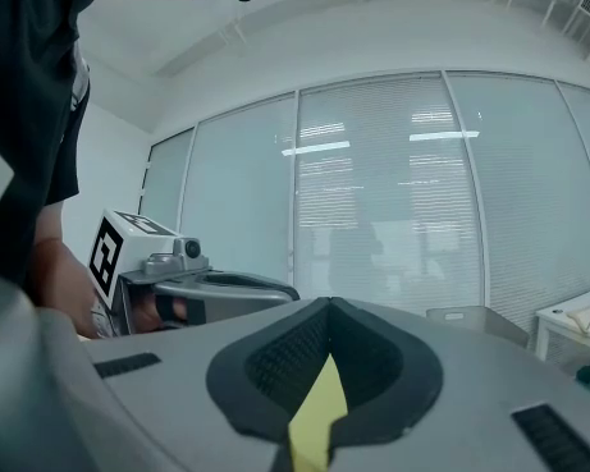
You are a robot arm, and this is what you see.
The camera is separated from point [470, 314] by 22.5 in.
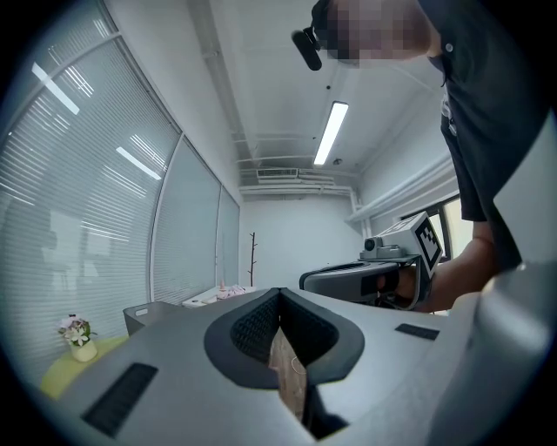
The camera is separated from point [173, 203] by 39.1 in.
